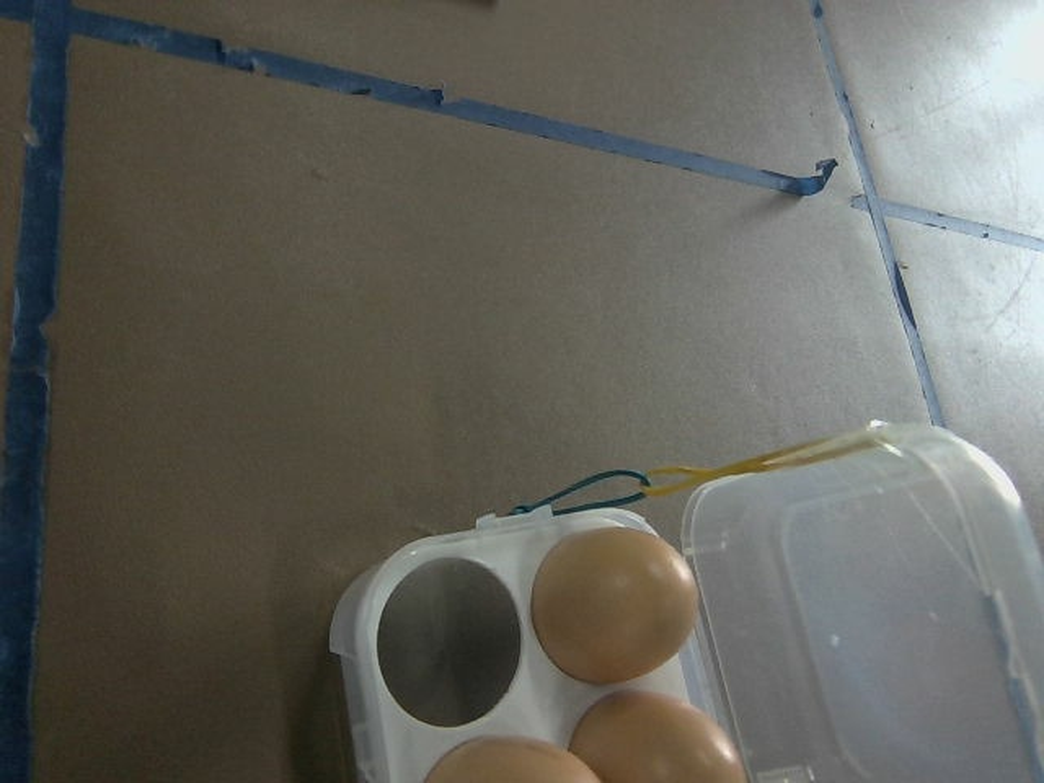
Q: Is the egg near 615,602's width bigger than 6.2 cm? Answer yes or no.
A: no
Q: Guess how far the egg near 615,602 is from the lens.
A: Looks like 8.1 in.
